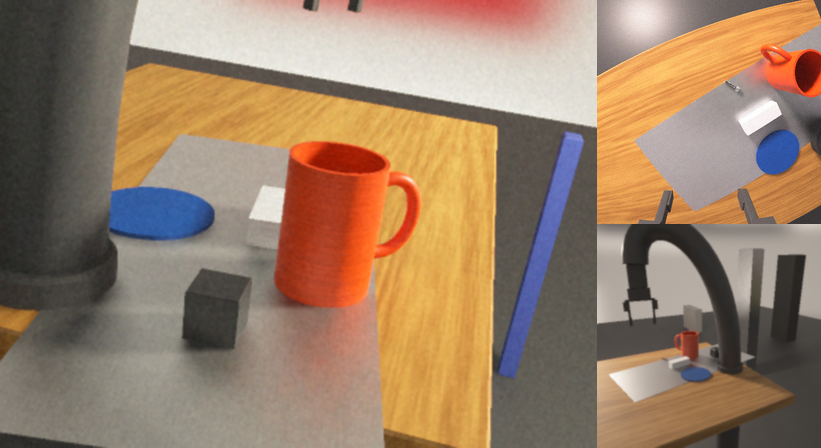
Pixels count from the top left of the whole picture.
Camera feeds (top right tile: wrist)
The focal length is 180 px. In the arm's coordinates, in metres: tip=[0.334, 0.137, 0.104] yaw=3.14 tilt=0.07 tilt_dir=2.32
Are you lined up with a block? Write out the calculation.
Block: pixel (760, 117)
Going straight down, the gripper lands at: (698, 136)
Error right in the image ~ 0.106 m
Error up in the image ~ 0.037 m
Image right, in the arm's axes = (cos(yaw), sin(yaw)) = (cos(3.14), sin(3.14)) = (-1.000, 0.002)
Image up, in the arm's axes = (-sin(yaw), cos(yaw)) = (-0.002, -1.000)
Move = error right * image right + error up * image up = 0.106 * (-1.000, 0.002) + 0.037 * (-0.002, -1.000) = (-0.106, -0.037) m
Target = tip + move = (0.334, 0.137) + (-0.106, -0.037) = (0.228, 0.100) m
Length of the move = sqrt((-0.106)**2 + (-0.037)**2) = 0.112 m
Lined up (within 0.02 m)? 0.112 >= 0.02, so no
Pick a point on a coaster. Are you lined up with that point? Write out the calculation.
Coaster: pixel (777, 152)
Going straight down, the gripper lands at: (698, 136)
Error right in the image ~ 0.158 m
Error up in the image ~ -0.042 m
Image right, in the arm's axes = (cos(yaw), sin(yaw)) = (cos(3.14), sin(3.14)) = (-1.000, 0.002)
Image up, in the arm's axes = (-sin(yaw), cos(yaw)) = (-0.002, -1.000)
Move = error right * image right + error up * image up = 0.158 * (-1.000, 0.002) + (-0.042) * (-0.002, -1.000) = (-0.158, 0.042) m
Target = tip + move = (0.334, 0.137) + (-0.158, 0.042) = (0.176, 0.179) m
Length of the move = sqrt((-0.158)**2 + 0.042**2) = 0.163 m
Lined up (within 0.02 m)? 0.163 >= 0.02, so no
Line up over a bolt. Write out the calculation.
Bolt: pixel (732, 86)
Going straight down, the gripper lands at: (698, 136)
Error right in the image ~ 0.059 m
Error up in the image ~ 0.090 m
Image right, in the arm's axes = (cos(yaw), sin(yaw)) = (cos(3.14), sin(3.14)) = (-1.000, 0.002)
Image up, in the arm's axes = (-sin(yaw), cos(yaw)) = (-0.002, -1.000)
Move = error right * image right + error up * image up = 0.059 * (-1.000, 0.002) + 0.090 * (-0.002, -1.000) = (-0.059, -0.090) m
Target = tip + move = (0.334, 0.137) + (-0.059, -0.090) = (0.275, 0.047) m
Length of the move = sqrt((-0.059)**2 + (-0.090)**2) = 0.108 m
Lined up already (within 0.02 m)? 0.108 >= 0.02, so no
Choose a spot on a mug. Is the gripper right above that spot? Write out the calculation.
Mug: pixel (805, 70)
Going straight down, the gripper lands at: (698, 136)
Error right in the image ~ 0.187 m
Error up in the image ~ 0.121 m
Image right, in the arm's axes = (cos(yaw), sin(yaw)) = (cos(3.14), sin(3.14)) = (-1.000, 0.002)
Image up, in the arm's axes = (-sin(yaw), cos(yaw)) = (-0.002, -1.000)
Move = error right * image right + error up * image up = 0.187 * (-1.000, 0.002) + 0.121 * (-0.002, -1.000) = (-0.187, -0.121) m
Target = tip + move = (0.334, 0.137) + (-0.187, -0.121) = (0.147, 0.016) m
Length of the move = sqrt((-0.187)**2 + (-0.121)**2) = 0.223 m
Lined up (within 0.02 m)? 0.223 >= 0.02, so no
